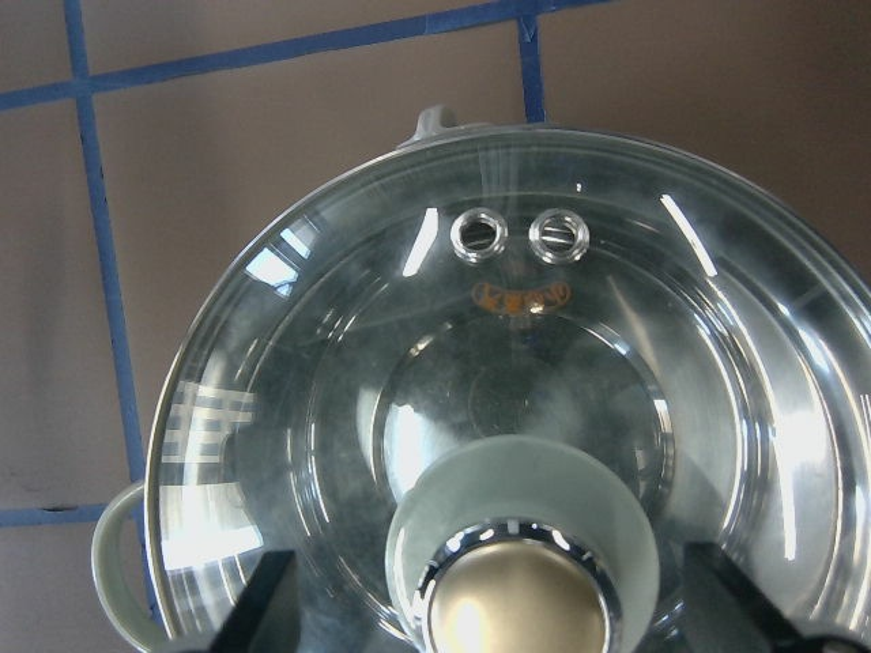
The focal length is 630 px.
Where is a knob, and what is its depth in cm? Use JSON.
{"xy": [513, 599], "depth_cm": 13.2}
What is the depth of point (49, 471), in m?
0.362
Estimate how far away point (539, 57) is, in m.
0.311
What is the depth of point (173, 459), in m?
0.201
